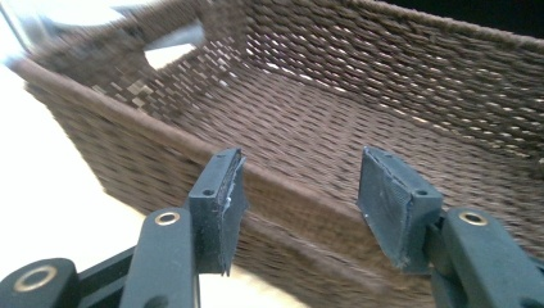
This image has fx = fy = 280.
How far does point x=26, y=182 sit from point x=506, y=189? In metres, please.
0.45 metres
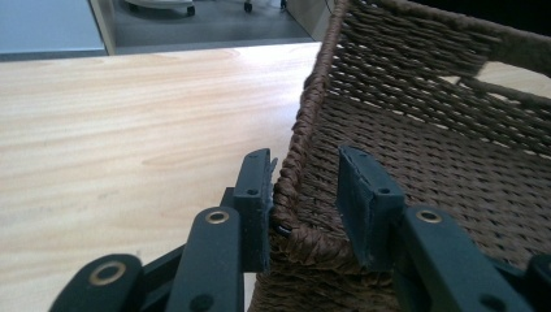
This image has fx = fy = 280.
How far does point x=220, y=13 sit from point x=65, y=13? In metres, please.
0.90 metres
